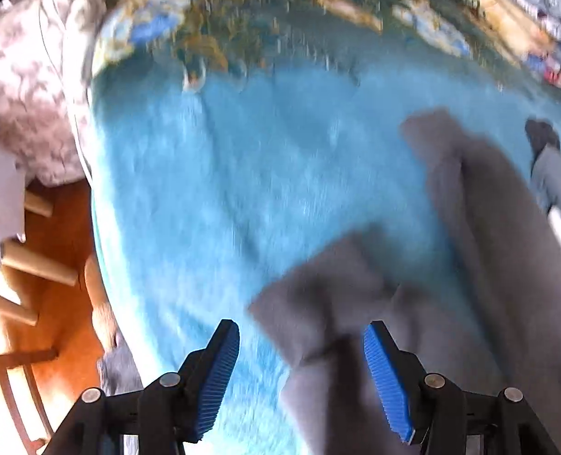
What depth does the camera see point (90, 359) at, in millimeters? Leave out the unit.
483
So how far away from us is point (356, 232) in this picture, in millimeters? Leave out the unit.
201
Nearer to camera: point (423, 377), or point (188, 289)?
point (423, 377)
From the camera, how far is point (268, 83), in millimeters? Leave out the unit.
234
Say whether point (173, 306) sits closer to the lens than point (308, 215) does.
Yes.
